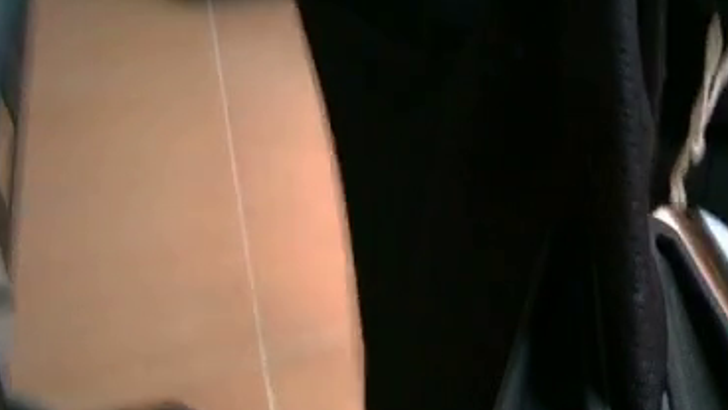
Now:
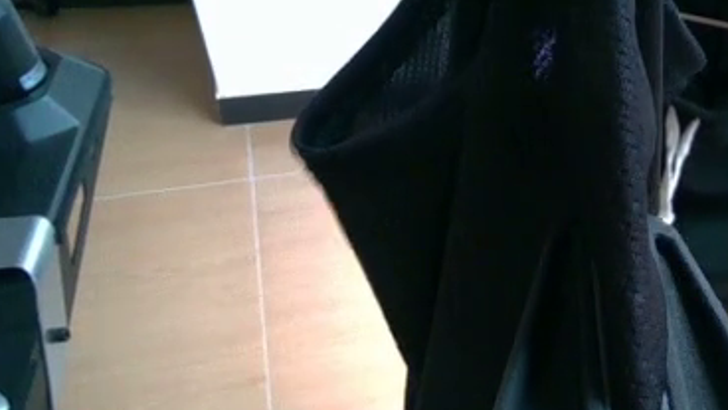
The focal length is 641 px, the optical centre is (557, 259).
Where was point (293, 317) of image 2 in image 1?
[272, 218]
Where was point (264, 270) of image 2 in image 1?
[237, 166]
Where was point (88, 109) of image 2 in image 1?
out of view
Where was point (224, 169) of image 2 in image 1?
[184, 52]
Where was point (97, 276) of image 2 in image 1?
[55, 173]
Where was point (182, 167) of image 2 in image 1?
[137, 49]
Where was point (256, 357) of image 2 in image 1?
[235, 261]
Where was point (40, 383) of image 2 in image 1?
out of view
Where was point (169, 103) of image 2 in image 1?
out of view
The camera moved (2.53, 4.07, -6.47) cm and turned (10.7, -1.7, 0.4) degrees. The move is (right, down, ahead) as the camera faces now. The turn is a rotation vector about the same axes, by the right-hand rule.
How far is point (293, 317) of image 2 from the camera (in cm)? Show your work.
Same point in image 1: (272, 218)
Lens distortion: small
Without the rotation = (272, 218) rotated by (-10.7, 1.7, -0.4) degrees = (293, 340)
Disparity in y = 340 - 317 = 23 px
Pixels from centre = 340 - 259 = 81 px
Depth = (focal length * move down - pixels from centre * move ahead) / disparity = (641 * 4.07 - 81 * (-6.47)) / 23 = (2608.87 - (-524.07)) / 23 = 3132.94 / 23 = 136.2 cm
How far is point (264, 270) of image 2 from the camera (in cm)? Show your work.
Same point in image 1: (237, 166)
Lens distortion: small
Without the rotation = (237, 166) rotated by (-10.7, 1.7, -0.4) degrees = (263, 289)
Disparity in y = 289 - 270 = 19 px
Pixels from centre = 289 - 259 = 30 px
Depth = (focal length * move down - pixels from centre * move ahead) / disparity = (641 * 4.07 - 30 * (-6.47)) / 19 = (2608.87 - (-194.1)) / 19 = 2802.97 / 19 = 147.5 cm
